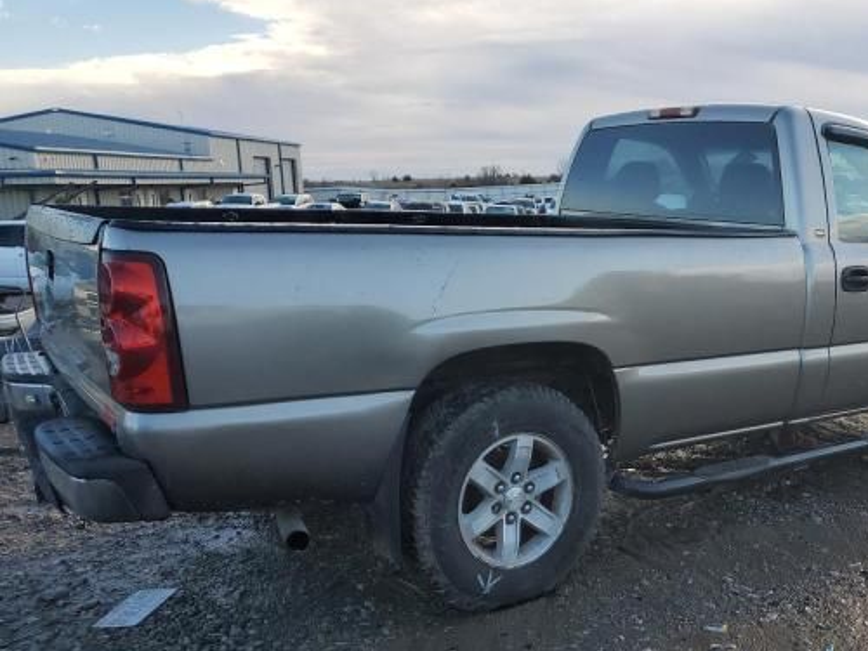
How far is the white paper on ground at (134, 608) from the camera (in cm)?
370.4
